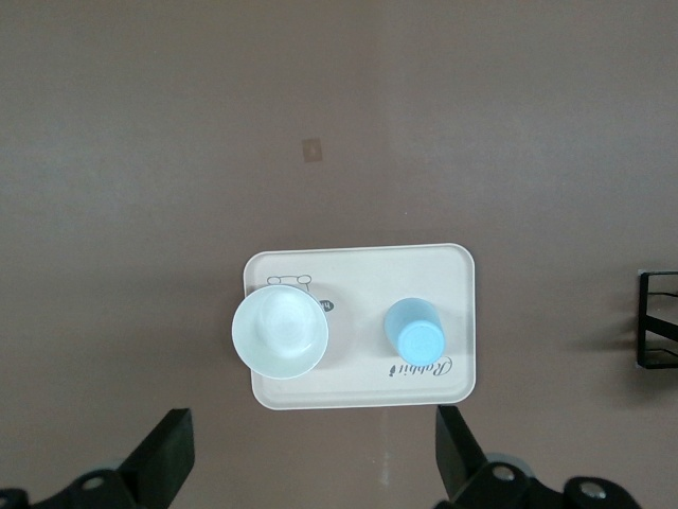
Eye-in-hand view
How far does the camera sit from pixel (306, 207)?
Maybe 0.544 m.
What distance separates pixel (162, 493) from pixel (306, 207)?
Best guess: 0.442 m.
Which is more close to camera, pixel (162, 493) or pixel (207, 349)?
Pixel (162, 493) is closest.
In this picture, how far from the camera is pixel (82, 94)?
I'd say 0.533 m.
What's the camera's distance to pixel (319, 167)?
Roughly 0.537 m.
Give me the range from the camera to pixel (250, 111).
Its depth is about 0.531 m.
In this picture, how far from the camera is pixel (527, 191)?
That's 0.535 m.
